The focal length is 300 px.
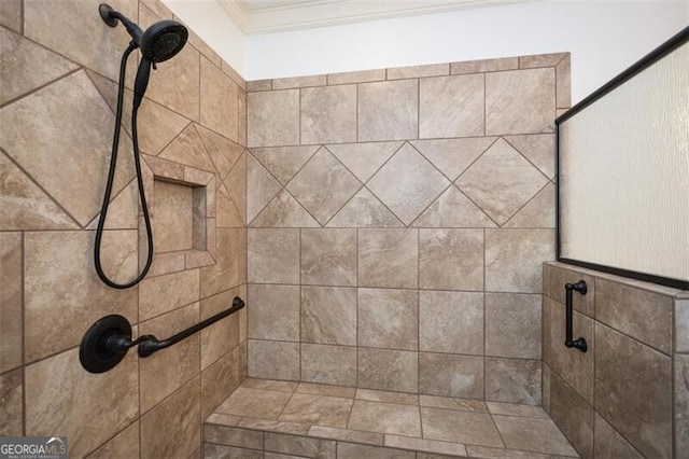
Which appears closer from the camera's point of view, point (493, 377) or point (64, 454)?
point (64, 454)

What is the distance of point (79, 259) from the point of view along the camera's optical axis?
841 mm

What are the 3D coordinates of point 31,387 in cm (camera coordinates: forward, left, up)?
(74, 77, -39)

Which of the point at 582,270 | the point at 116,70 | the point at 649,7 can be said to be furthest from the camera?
the point at 649,7

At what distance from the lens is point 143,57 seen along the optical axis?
34.9 inches

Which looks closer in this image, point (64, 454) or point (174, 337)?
point (64, 454)

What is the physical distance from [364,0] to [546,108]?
1071 millimetres

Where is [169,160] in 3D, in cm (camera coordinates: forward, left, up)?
(115, 67, 27)

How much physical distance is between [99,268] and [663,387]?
1571mm

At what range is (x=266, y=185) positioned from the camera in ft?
5.54

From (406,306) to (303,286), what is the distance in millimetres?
568

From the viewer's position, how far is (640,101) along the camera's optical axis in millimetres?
936

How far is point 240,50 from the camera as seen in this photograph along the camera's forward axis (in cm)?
168

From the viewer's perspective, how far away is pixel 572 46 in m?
1.44

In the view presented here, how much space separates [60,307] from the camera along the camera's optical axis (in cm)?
80

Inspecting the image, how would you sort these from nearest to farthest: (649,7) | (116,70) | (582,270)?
(116,70), (582,270), (649,7)

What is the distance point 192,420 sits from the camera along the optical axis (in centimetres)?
127

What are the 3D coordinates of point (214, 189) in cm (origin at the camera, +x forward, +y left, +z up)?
(142, 62, 19)

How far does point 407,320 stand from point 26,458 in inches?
54.4

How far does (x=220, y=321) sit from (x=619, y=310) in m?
1.59

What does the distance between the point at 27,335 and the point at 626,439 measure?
170 centimetres

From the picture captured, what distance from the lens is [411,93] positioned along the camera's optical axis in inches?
60.9
